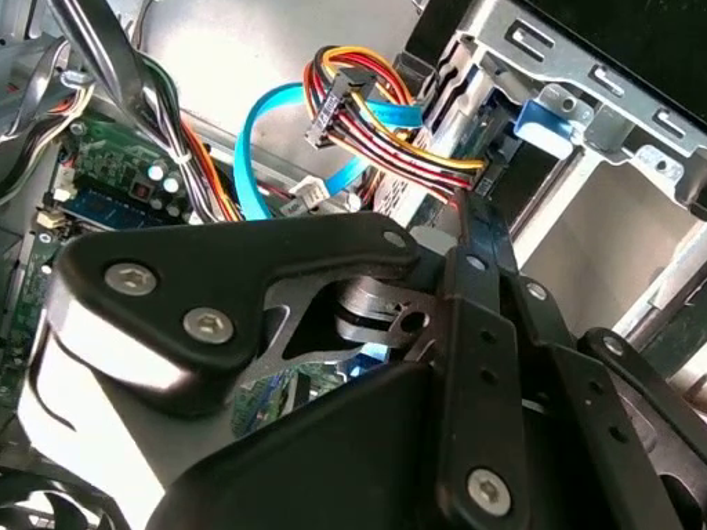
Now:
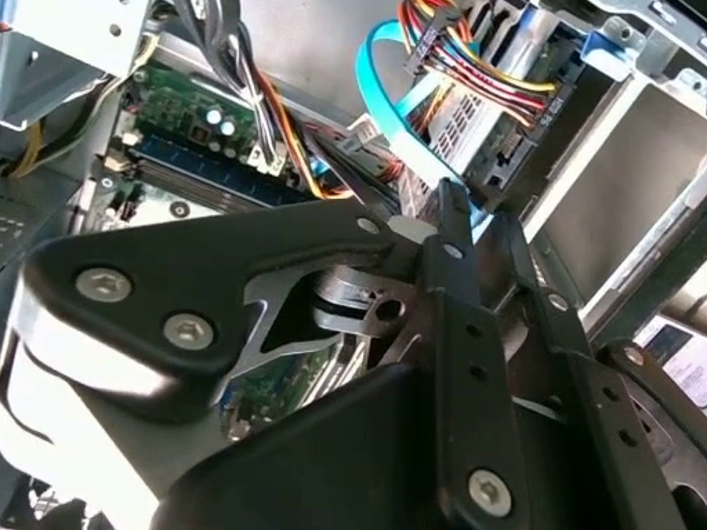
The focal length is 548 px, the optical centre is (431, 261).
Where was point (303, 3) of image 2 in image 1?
[255, 54]
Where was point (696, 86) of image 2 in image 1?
[660, 165]
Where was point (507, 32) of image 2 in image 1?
[450, 94]
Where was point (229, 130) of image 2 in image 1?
[173, 187]
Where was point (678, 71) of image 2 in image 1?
[637, 147]
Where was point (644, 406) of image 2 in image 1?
on the gripper
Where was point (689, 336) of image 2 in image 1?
hidden
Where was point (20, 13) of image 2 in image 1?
out of view
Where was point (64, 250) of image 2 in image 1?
on the gripper
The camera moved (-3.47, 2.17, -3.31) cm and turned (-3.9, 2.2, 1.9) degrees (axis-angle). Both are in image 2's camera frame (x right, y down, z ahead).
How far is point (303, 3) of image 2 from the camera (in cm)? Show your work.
Match in image 1: (255, 54)
Lens distortion: small
Without the rotation = (255, 54) rotated by (3.9, -2.2, -1.9) degrees = (218, 14)
Shift in x = 218 - 303 = -85 px
Pixels from centre = 218 - 431 = -213 px
Depth = (focal length * move right - pixels from centre * move ahead) / shift = (548 * (-3.47) - (-213) * (-3.31)) / (-85) = (-1901.56 - 705.03) / (-85) = -2606.59 / (-85) = 30.7 cm
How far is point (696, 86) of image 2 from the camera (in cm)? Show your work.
Match in image 1: (660, 165)
Lens distortion: small
Without the rotation = (660, 165) rotated by (3.9, -2.2, -1.9) degrees = (635, 121)
Shift in x = 635 - 696 = -61 px
Pixels from centre = 635 - 431 = 204 px
Depth = (focal length * move right - pixels from centre * move ahead) / shift = (548 * (-3.47) - 204 * (-3.31)) / (-61) = (-1901.56 - (-675.24)) / (-61) = -1226.32 / (-61) = 20.1 cm
